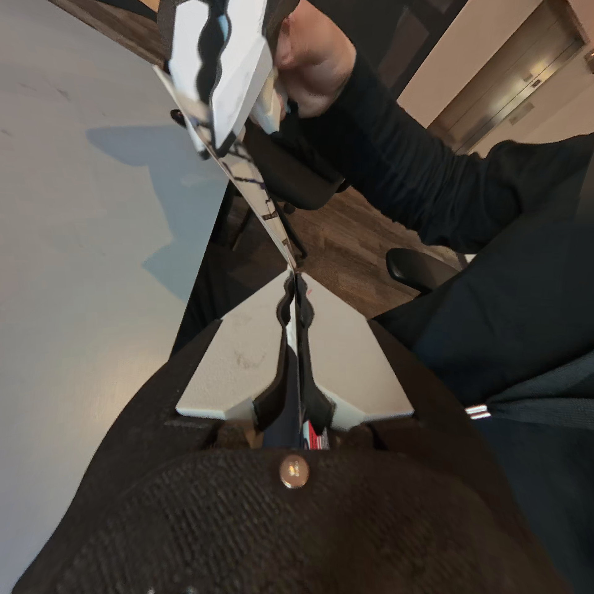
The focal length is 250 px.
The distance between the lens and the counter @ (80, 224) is 0.170 meters.
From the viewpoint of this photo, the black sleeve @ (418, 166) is 0.300 meters away.
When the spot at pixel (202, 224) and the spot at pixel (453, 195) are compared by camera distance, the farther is the spot at pixel (453, 195).
